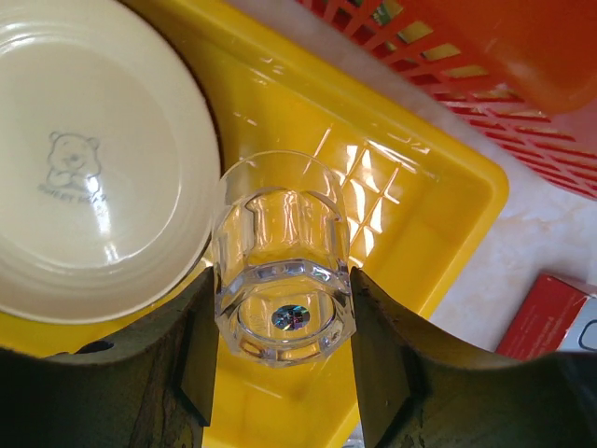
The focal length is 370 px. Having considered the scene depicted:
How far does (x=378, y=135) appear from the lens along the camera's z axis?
0.826 ft

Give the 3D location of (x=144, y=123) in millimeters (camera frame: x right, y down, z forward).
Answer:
(-95, -64, 224)

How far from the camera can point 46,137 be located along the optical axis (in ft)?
0.745

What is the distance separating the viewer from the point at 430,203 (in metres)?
0.260

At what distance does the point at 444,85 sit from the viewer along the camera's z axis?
0.639ft

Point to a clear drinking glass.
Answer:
(280, 243)

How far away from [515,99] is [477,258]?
158 millimetres

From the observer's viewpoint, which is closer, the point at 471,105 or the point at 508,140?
the point at 471,105

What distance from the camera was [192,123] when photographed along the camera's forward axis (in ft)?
0.687

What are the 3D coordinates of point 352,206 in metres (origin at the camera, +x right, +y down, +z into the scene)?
(0.039, -0.015, 0.268)

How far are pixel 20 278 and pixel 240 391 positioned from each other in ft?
0.573

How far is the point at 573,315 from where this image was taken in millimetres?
256

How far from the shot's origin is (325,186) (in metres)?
0.152

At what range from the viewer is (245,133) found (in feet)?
0.820

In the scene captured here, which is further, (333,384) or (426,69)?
(333,384)

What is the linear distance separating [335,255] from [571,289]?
9.05 inches

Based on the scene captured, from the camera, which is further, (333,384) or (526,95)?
(333,384)

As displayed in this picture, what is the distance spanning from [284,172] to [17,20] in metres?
0.180
